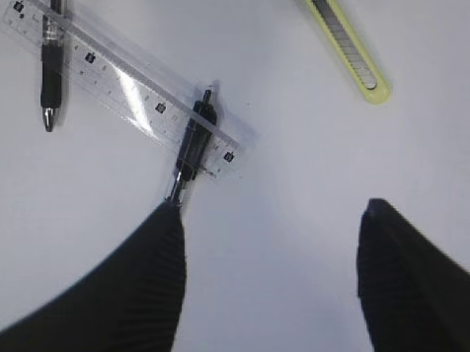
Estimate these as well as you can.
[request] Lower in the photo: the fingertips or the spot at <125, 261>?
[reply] the spot at <125, 261>
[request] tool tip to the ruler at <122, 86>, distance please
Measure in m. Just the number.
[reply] 0.192
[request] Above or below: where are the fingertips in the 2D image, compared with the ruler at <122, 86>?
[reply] below
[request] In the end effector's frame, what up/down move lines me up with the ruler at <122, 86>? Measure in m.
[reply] 0.031 down
